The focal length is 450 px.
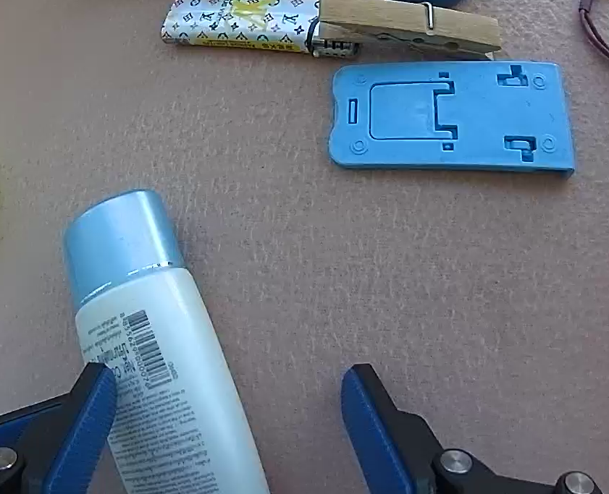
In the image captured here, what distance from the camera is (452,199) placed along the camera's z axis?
5.03 inches

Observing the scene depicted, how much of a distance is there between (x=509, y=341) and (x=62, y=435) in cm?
11.5

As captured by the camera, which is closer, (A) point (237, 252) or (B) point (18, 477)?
(B) point (18, 477)

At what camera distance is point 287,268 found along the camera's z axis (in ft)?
0.450

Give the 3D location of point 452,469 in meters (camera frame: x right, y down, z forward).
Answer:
(0.030, 0.042, 0.075)

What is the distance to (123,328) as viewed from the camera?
11.6 centimetres

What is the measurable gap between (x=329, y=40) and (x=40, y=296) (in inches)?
5.96

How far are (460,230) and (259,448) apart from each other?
0.089 meters

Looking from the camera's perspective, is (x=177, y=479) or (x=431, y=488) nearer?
(x=431, y=488)

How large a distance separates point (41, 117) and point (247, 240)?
13.2 cm

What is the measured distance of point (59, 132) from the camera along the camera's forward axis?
0.178 m

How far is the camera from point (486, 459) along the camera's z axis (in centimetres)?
11.0

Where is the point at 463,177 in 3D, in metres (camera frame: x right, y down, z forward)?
(0.048, -0.021, 0.128)

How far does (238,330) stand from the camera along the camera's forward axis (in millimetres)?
137

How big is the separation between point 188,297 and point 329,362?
0.148ft

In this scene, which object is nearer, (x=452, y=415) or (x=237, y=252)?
(x=452, y=415)

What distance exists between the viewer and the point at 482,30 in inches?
4.81

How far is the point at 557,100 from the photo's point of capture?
116 millimetres

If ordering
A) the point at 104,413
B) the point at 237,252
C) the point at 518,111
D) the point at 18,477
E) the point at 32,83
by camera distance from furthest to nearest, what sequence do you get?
the point at 32,83
the point at 237,252
the point at 518,111
the point at 104,413
the point at 18,477

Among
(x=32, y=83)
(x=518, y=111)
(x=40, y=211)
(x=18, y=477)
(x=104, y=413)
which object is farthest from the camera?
(x=32, y=83)

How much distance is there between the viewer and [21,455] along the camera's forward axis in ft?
0.222

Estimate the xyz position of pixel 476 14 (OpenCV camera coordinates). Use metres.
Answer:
(0.064, -0.082, 0.136)

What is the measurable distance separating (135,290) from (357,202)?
0.230 ft
